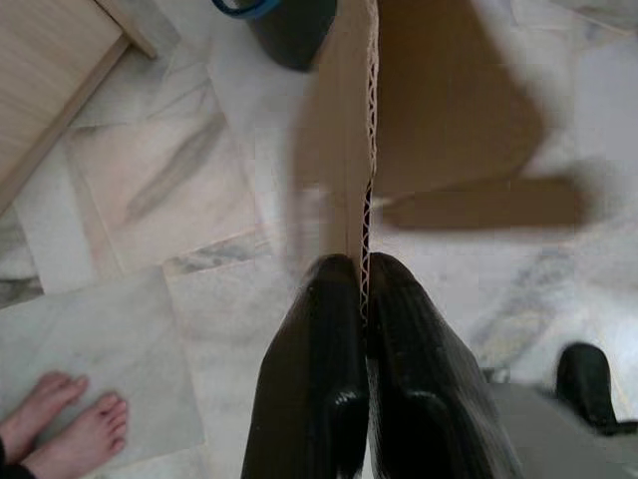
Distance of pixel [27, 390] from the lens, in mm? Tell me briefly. The range from the camera to pixel [27, 390] is 717 mm.
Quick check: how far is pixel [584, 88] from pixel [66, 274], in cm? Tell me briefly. The actual distance between pixel [584, 88] and pixel [66, 274] is close to 97.1 cm.
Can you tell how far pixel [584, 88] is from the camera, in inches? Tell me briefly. Relative to the camera, pixel [584, 88] sits at a depth of 26.8 in.
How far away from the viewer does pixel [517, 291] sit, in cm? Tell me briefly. The range from the camera to pixel [517, 291] is 64.3 cm.
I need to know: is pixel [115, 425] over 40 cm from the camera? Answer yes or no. Yes
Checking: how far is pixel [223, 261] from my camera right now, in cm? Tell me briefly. The camera is separated from pixel [223, 261] by 70.3 cm.
